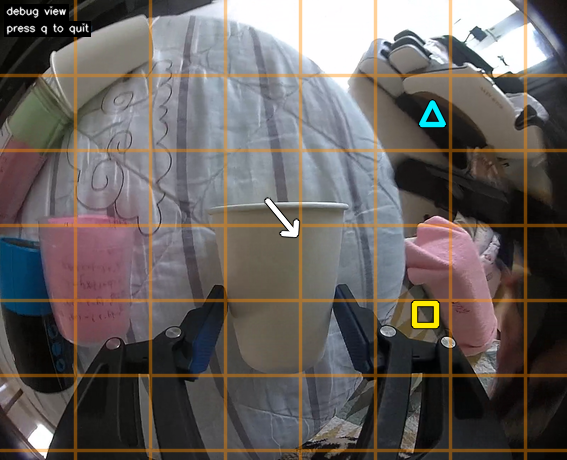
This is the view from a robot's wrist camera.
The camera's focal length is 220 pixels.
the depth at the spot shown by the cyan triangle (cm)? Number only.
103.3

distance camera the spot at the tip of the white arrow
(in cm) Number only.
8.4

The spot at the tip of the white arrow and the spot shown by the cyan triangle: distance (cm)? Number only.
162.0

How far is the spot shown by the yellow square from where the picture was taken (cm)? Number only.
61.4

